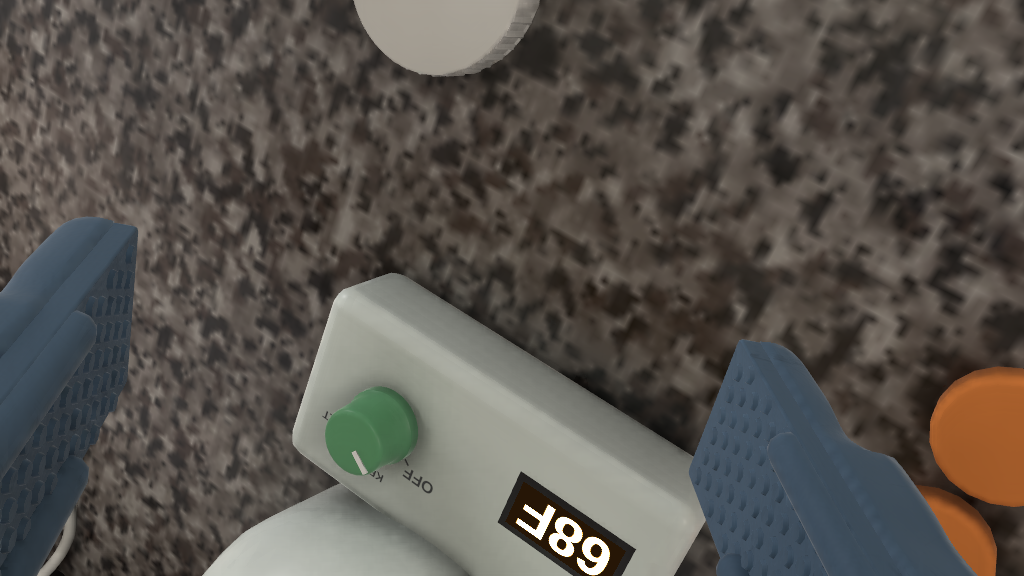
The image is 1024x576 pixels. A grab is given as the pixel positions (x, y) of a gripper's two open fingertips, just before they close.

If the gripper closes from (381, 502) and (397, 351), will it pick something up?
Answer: Yes

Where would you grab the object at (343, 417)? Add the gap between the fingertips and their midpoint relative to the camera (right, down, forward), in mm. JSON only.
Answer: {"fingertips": [[329, 411], [436, 440]], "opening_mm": 46, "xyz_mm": [-46, 48, 331]}

